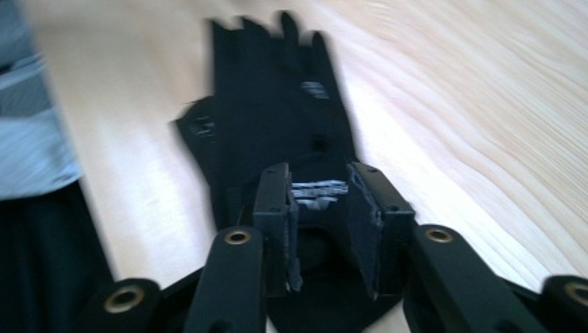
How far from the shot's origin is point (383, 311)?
0.533 ft

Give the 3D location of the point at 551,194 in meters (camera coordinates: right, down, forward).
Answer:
(0.164, 0.018, 0.190)

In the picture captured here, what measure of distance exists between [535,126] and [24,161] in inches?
14.87

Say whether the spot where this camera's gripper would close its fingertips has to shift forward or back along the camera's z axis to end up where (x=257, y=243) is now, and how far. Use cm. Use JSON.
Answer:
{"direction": "back", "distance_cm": 4.5}

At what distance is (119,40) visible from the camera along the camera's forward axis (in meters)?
0.266

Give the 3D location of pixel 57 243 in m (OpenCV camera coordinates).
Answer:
(-0.162, 0.053, 0.205)

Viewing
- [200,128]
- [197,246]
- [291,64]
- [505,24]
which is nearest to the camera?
[197,246]

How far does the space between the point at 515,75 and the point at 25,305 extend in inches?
14.75

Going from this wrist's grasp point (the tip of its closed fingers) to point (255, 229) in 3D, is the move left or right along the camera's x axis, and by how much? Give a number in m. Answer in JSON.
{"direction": "left", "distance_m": 0.018}

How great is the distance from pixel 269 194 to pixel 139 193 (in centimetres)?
15.6

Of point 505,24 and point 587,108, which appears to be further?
point 505,24

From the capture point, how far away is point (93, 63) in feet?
0.842

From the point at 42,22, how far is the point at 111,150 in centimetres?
16.9

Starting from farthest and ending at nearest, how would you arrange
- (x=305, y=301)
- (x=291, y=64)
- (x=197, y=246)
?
(x=291, y=64)
(x=197, y=246)
(x=305, y=301)

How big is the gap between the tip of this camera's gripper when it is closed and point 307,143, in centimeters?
8.5

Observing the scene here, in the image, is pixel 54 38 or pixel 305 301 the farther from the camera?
pixel 54 38

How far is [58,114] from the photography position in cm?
24.1

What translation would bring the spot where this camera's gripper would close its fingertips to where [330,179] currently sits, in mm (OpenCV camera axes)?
(14, 2, 71)

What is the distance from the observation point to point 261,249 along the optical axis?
0.216ft

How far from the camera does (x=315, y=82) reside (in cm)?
22.2

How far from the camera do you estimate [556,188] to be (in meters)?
0.192

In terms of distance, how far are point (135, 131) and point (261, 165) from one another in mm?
109

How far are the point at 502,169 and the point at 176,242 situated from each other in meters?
0.218

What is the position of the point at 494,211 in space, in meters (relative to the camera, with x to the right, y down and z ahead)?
(0.126, 0.028, 0.188)

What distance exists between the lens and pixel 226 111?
20.8cm

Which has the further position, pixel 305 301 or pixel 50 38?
pixel 50 38

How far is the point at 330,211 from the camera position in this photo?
0.571ft
